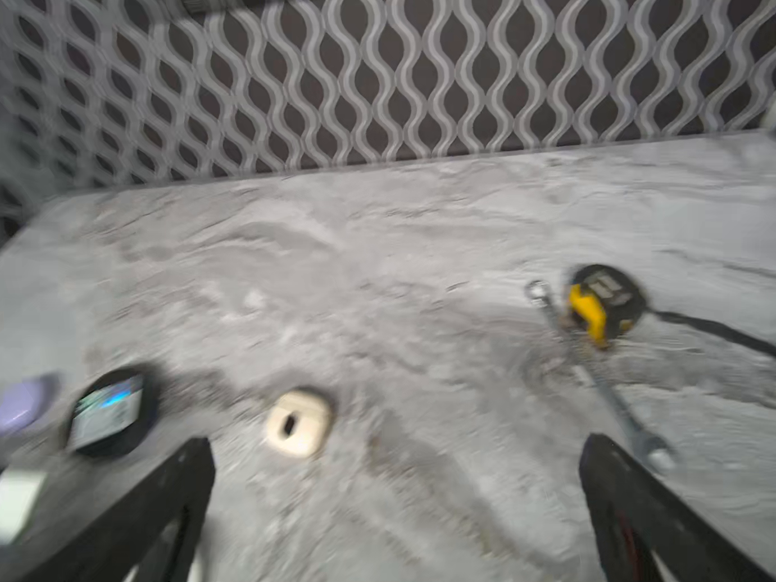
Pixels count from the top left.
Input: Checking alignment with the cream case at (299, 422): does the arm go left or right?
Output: left
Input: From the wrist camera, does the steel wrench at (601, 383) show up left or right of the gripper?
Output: right
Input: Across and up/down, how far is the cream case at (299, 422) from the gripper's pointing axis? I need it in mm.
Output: 89 mm to the left, then 183 mm down
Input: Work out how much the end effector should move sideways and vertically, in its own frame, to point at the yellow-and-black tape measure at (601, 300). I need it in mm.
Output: 183 mm to the right, then 109 mm down
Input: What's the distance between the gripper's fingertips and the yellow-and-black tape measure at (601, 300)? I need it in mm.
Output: 313 mm
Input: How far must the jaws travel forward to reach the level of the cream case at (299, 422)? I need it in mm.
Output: 163 mm
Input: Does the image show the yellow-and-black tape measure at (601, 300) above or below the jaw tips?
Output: above
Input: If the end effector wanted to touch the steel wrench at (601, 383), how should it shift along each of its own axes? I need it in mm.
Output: 174 mm to the right, then 160 mm down, then 183 mm forward
